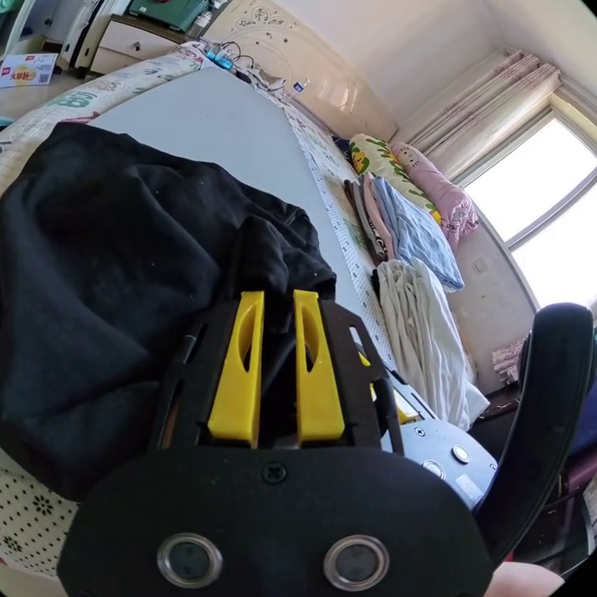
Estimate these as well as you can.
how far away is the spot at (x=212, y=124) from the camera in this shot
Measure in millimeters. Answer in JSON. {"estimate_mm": 408}
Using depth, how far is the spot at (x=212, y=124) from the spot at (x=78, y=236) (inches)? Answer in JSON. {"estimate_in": 18.0}
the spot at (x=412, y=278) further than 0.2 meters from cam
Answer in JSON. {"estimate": true}
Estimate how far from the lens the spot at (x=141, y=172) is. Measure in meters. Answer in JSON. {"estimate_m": 0.165}
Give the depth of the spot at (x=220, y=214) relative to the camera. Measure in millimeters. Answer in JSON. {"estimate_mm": 210}
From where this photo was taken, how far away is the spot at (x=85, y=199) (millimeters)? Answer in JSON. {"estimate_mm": 119}
